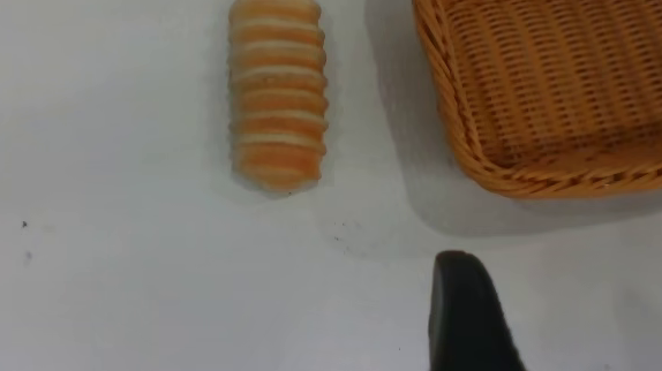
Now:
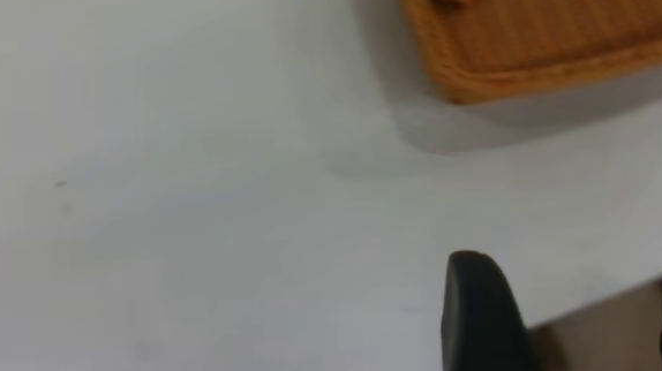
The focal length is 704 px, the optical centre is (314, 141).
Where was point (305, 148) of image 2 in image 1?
[300, 214]
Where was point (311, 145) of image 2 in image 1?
[309, 212]
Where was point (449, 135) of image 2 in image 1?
[466, 213]
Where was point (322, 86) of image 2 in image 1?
[327, 143]
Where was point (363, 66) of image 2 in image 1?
[376, 122]
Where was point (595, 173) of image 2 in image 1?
[630, 275]
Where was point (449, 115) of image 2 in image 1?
[468, 190]
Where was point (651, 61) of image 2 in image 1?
out of view
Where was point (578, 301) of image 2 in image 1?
out of view
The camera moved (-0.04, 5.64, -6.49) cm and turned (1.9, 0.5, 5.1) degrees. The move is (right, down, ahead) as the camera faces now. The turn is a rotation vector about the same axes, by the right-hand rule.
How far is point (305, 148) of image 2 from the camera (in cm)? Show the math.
Same point in image 1: (300, 214)
Lens distortion: small
Without the rotation = (300, 214) rotated by (-1.9, -0.5, -5.1) degrees = (301, 239)
Parallax in y = 239 − 148 = 91 px
Pixels from centre = 239 − 141 = 98 px
Depth = (focal length × move down − pixels from centre × move ahead) / parallax = (704 × 5.64 − 98 × (-6.49)) / 91 = (3970.56 − (-636.02)) / 91 = 4606.58 / 91 = 50.6 cm
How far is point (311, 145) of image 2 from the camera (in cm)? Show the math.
Same point in image 1: (309, 212)
Lens distortion: small
Without the rotation = (309, 212) rotated by (-1.9, -0.5, -5.1) degrees = (310, 236)
Parallax in y = 236 − 145 = 91 px
Pixels from centre = 236 − 141 = 95 px
Depth = (focal length × move down − pixels from centre × move ahead) / parallax = (704 × 5.64 − 95 × (-6.49)) / 91 = (3970.56 − (-616.55)) / 91 = 4587.11 / 91 = 50.4 cm
